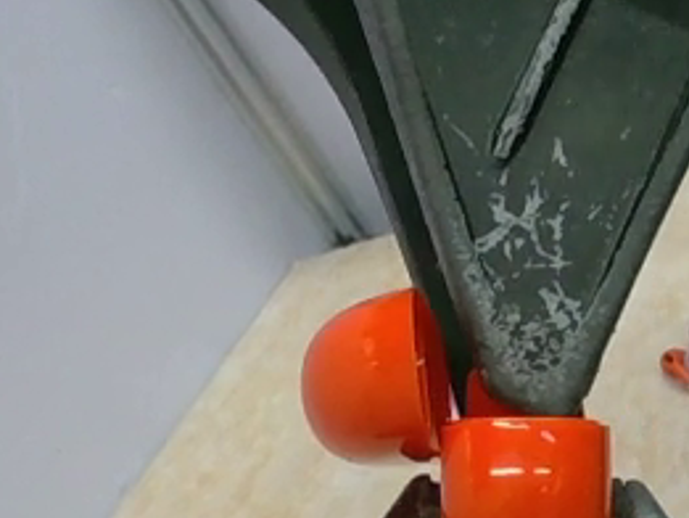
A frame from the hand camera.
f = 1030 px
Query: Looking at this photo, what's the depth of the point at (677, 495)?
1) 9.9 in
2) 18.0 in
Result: 2
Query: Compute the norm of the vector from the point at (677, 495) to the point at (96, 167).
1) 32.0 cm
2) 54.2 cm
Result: 2
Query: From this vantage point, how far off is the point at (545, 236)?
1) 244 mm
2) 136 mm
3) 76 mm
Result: 2
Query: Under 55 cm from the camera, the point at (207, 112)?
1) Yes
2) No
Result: 2
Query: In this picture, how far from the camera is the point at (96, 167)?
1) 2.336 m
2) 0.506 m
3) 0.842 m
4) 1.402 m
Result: 3
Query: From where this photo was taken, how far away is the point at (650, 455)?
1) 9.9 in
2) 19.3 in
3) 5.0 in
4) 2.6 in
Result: 2
